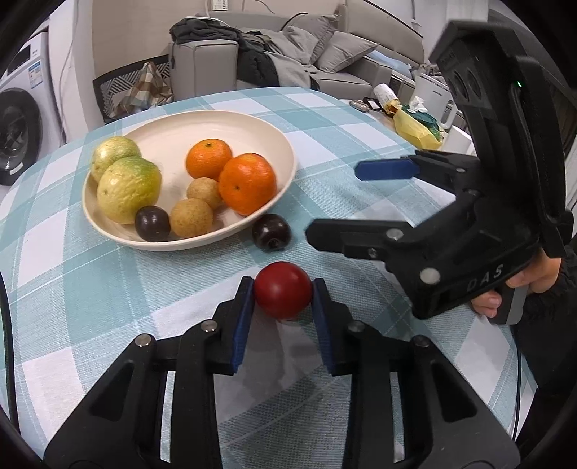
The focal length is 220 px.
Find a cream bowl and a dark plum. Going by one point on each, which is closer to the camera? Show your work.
Cream bowl: pixel (285, 152), depth ≈ 19.8 cm
Dark plum: pixel (271, 235), depth ≈ 14.0 cm
Comparison: 14.0 < 19.8
Closer: dark plum
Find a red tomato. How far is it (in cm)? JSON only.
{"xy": [283, 295], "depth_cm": 10.5}
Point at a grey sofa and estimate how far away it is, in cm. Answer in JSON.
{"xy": [344, 83], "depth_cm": 106.0}
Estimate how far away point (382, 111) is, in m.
0.693
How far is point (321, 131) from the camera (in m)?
0.288
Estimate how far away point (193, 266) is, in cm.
13.7
